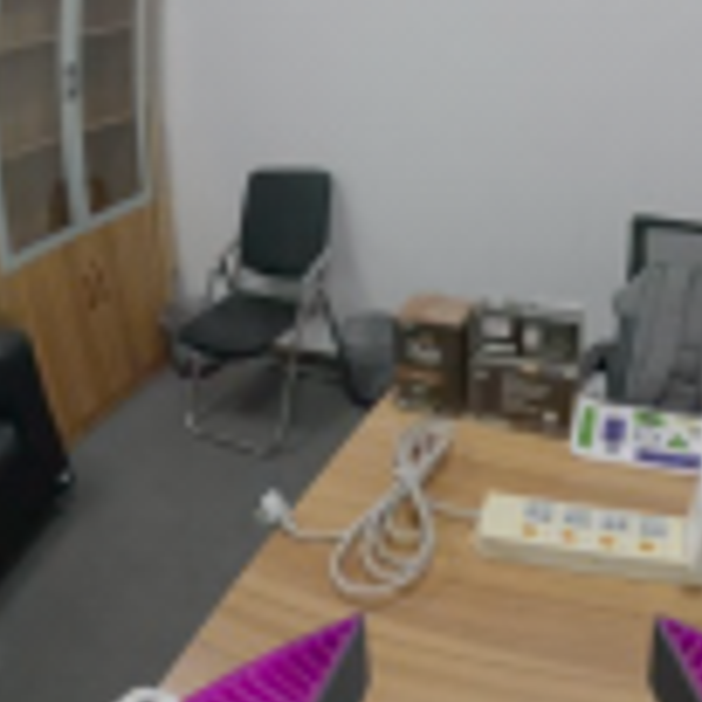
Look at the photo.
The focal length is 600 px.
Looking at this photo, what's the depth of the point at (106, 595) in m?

1.5

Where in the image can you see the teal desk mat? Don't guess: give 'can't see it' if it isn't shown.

can't see it

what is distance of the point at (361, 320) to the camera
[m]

2.3

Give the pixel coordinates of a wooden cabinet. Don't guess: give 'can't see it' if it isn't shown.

(65, 147)

